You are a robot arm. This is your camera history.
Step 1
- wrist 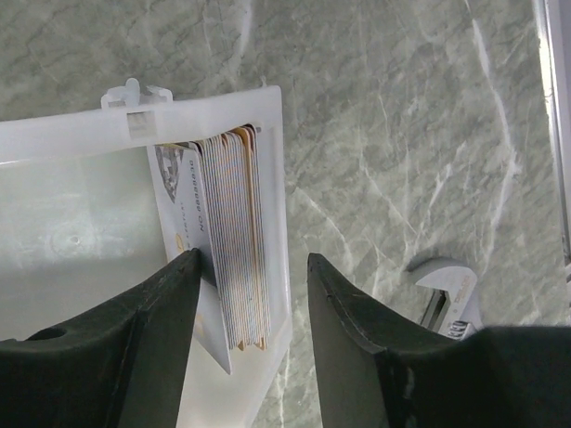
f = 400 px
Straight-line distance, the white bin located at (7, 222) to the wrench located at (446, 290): 23.8 centimetres.
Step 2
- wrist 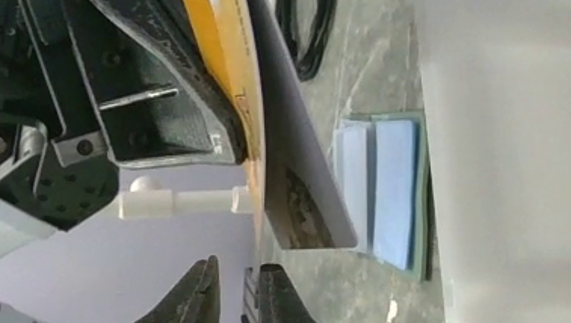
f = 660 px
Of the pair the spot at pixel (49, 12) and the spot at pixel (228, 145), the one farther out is the spot at pixel (49, 12).
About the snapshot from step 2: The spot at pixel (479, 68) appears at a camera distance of 22.4 centimetres.
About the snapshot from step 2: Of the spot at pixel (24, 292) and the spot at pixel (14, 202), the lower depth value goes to the spot at pixel (14, 202).
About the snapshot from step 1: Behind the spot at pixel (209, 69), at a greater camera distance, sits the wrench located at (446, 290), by 7.7 centimetres.
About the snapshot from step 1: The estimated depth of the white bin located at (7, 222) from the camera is 16.5 centimetres.
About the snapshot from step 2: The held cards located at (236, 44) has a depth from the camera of 16.4 centimetres.
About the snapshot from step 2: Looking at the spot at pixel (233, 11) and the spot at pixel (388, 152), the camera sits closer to the spot at pixel (233, 11).
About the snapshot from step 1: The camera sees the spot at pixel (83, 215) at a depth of 17.5 centimetres.
